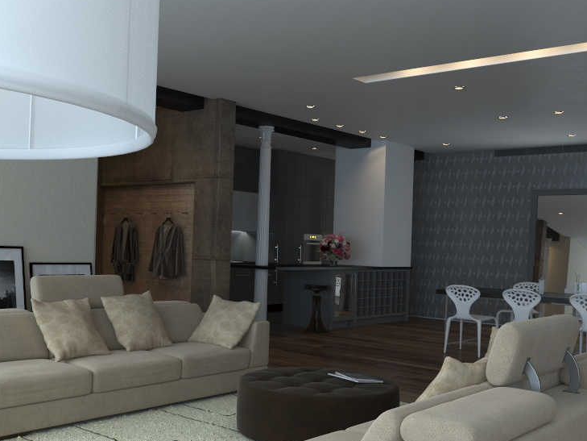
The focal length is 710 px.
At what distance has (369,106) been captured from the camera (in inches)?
355

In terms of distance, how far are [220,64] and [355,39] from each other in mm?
1583

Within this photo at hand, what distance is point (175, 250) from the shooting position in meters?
9.12

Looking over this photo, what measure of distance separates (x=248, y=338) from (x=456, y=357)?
11.2 feet

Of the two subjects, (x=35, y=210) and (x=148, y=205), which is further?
(x=148, y=205)

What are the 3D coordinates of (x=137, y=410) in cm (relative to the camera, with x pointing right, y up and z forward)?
(-111, -136, 502)

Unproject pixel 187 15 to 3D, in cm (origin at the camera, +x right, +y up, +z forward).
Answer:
(-83, 160, 558)

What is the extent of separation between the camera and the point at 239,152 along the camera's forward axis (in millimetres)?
12921

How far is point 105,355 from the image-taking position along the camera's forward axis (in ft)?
16.7

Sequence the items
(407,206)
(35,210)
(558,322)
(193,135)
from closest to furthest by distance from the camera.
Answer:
(558,322)
(35,210)
(193,135)
(407,206)

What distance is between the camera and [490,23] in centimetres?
564

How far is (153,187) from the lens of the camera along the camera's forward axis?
9562mm

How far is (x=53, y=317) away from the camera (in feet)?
16.1

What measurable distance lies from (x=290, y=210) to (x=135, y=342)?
8213mm

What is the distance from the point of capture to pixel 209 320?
19.5 feet

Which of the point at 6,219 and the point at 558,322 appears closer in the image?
the point at 558,322

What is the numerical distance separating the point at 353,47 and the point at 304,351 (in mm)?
3660

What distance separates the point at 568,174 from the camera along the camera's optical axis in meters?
11.7

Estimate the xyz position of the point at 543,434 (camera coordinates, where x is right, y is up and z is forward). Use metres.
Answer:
(0.91, -0.79, 2.66)

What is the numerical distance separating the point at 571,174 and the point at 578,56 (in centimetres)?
559

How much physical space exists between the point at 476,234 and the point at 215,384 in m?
8.14

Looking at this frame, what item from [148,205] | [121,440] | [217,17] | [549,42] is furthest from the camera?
[148,205]

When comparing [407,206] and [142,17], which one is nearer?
[142,17]
